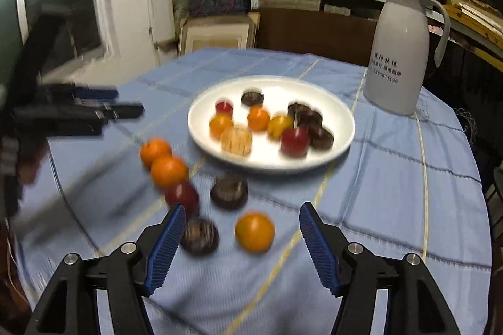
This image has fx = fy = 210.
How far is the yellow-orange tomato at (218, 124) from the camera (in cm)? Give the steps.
Physical span ≈ 3.8 cm
Edge pixels: (210, 134), (228, 115)
Span in the image = √((228 − 210)² + (134 − 115)²) = 26 px
Depth = focal length × physical span ÷ span in the image = 210 × 3.8 ÷ 26 = 30.7 cm
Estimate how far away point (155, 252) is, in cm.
7.4
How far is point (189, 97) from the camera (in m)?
0.447
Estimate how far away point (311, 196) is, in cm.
23.5
